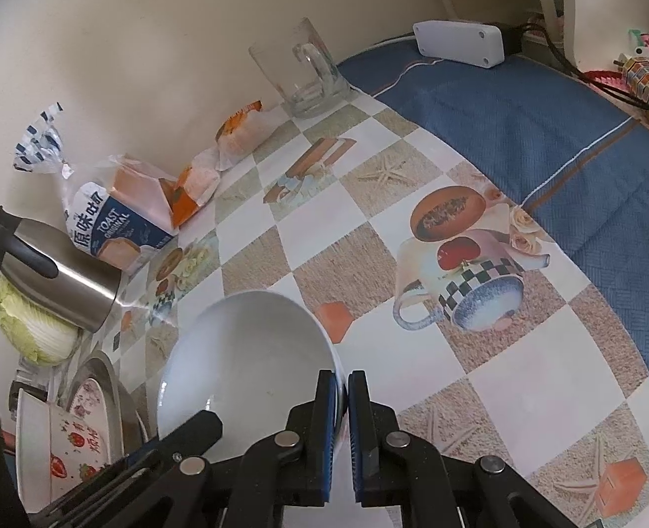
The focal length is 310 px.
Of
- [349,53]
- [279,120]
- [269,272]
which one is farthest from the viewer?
[349,53]

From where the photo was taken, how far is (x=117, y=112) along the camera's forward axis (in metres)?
0.347

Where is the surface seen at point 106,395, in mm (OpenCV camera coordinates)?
(-184, 102, 189)

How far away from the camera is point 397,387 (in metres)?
0.147

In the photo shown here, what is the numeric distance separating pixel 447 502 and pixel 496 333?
0.110 metres

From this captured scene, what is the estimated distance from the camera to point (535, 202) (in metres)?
0.156

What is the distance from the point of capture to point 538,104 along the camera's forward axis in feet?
0.635

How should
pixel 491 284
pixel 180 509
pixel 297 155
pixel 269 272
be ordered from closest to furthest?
1. pixel 180 509
2. pixel 491 284
3. pixel 269 272
4. pixel 297 155

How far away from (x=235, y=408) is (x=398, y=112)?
0.940 ft

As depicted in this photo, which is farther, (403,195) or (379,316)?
(403,195)

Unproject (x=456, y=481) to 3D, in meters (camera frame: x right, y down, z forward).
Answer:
(0.033, 0.054, 0.057)

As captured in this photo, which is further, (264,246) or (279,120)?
(279,120)

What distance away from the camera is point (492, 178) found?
18.1 cm

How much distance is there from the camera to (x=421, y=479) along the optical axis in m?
0.054

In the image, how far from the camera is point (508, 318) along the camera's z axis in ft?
0.443

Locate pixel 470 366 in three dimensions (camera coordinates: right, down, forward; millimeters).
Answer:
(73, 50, 134)

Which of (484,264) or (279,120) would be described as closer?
(484,264)

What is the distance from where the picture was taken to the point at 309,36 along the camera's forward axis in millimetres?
276

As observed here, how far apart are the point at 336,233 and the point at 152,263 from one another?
0.287 m

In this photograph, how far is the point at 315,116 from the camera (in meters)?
0.344

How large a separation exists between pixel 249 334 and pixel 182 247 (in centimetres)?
22.7

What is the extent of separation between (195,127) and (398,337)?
0.441 metres

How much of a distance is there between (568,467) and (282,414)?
5.97 inches
